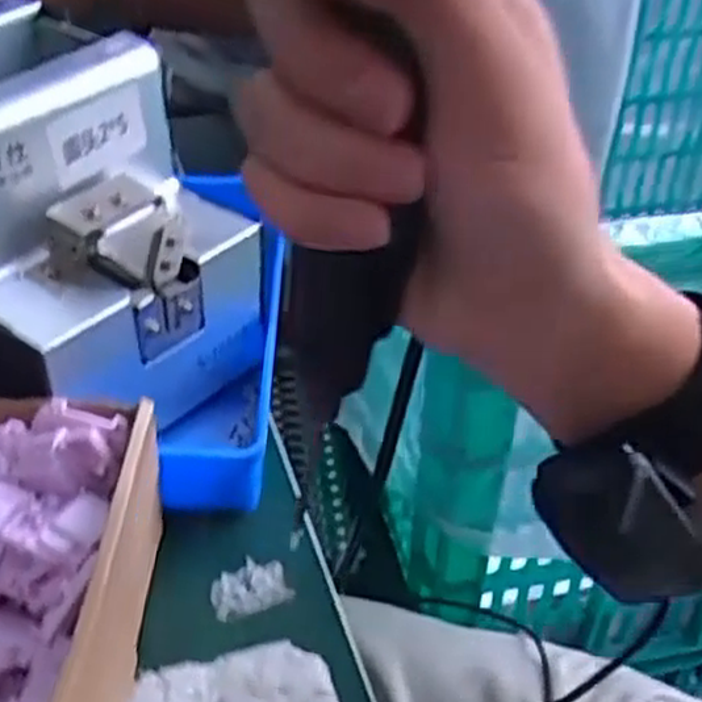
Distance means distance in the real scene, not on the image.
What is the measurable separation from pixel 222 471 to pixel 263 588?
5.0 cm

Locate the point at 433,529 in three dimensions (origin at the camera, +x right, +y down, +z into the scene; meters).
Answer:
(0.051, 0.111, 0.588)

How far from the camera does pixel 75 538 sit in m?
0.32

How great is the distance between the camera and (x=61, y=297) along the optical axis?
1.269 feet

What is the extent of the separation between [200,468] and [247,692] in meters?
0.10

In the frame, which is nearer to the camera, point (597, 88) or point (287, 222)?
point (287, 222)

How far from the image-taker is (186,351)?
0.43 m

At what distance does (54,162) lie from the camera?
0.39 metres

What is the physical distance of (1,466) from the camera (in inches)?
13.60

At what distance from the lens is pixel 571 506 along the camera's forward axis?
27.1 cm

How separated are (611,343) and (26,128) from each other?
24.6 cm

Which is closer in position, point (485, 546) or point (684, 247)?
point (684, 247)

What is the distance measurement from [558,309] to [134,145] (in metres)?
0.25

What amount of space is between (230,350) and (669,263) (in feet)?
0.71

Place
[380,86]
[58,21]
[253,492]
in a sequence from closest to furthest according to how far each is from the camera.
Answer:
[380,86] < [253,492] < [58,21]

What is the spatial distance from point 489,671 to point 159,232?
295 mm

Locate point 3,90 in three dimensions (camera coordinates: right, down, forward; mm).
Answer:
(-140, -104, 381)

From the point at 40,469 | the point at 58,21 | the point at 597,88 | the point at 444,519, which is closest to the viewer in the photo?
the point at 40,469

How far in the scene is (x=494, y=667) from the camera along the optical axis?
1.700 feet

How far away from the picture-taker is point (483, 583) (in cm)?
65.2

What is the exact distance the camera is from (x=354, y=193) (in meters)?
0.22

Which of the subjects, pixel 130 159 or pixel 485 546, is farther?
pixel 485 546

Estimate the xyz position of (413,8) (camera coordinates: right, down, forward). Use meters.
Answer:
(0.012, -0.068, 0.198)
